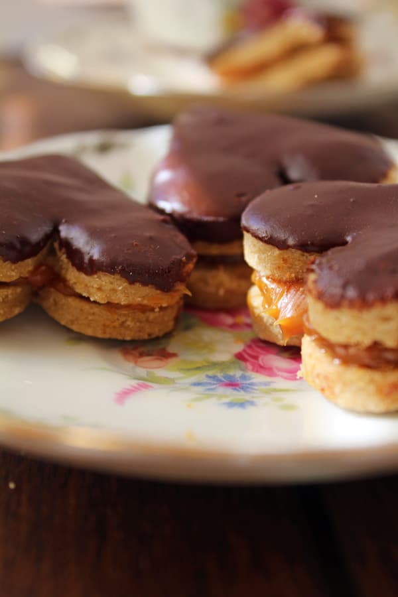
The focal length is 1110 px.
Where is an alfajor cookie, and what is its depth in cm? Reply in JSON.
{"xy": [288, 53], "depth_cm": 41.6}
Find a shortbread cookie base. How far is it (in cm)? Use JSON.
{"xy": [109, 316], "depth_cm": 23.8}
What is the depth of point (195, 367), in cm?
23.4
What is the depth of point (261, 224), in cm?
23.1
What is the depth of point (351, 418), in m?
0.207
